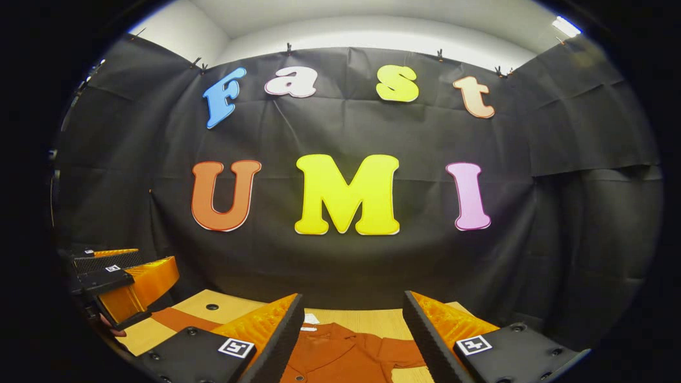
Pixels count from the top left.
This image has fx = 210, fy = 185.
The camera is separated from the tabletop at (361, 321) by 60.3 cm.
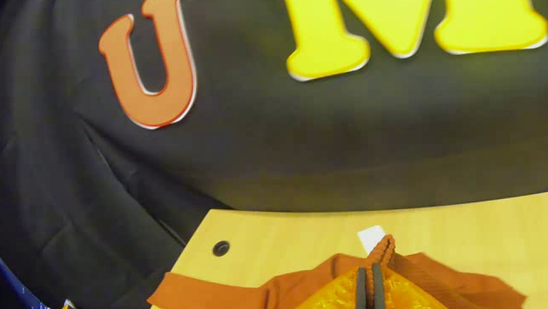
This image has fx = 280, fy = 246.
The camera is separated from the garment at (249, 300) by 48.7 cm.
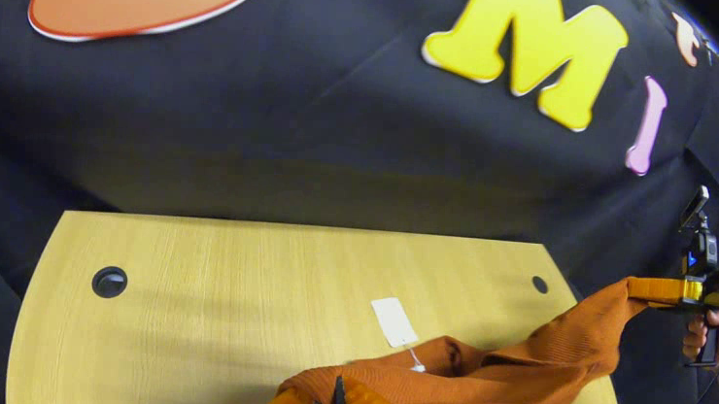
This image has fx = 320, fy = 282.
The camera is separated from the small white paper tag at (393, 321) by 40.7 cm.
